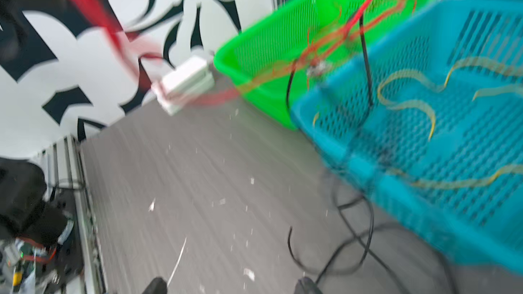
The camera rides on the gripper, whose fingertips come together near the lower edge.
(1) How far forward must the end effector still travel before its fingertips draw level with the blue basket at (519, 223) (inches)? Reply in plain English.
Solution: Counting only the direction the gripper points, the blue basket is ahead of the jaw tips by 5.2 inches.
(2) For alignment with the blue basket, would you move the gripper left or right? Reply in plain English.
Solution: To grasp the blue basket, the jaws have to slide right.
